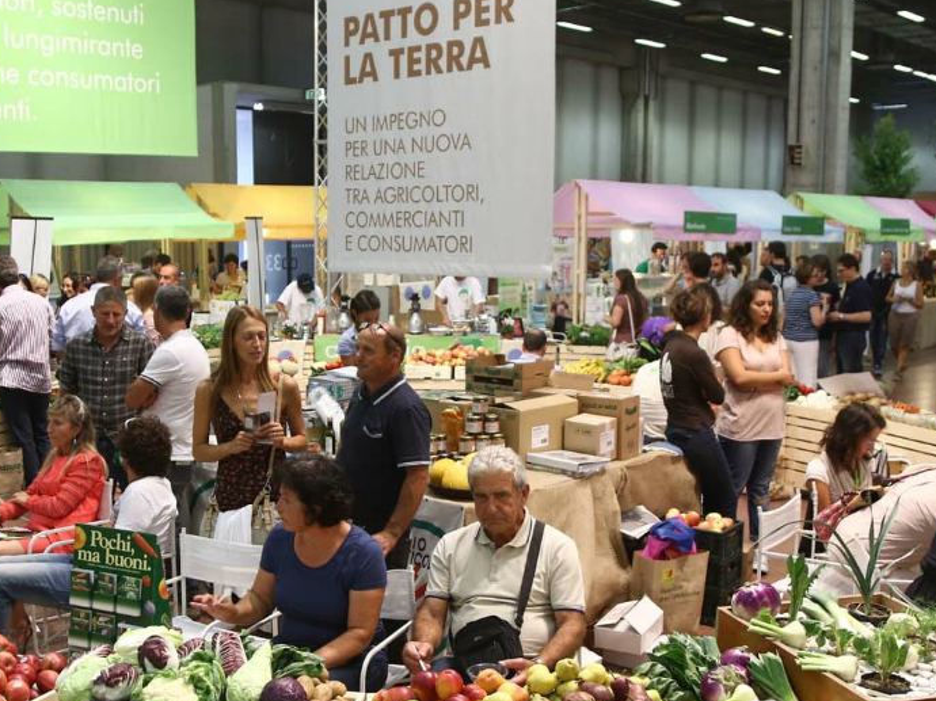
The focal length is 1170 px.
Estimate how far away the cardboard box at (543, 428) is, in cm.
518.0
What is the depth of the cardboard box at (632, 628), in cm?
438.3
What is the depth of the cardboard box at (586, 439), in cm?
523.8
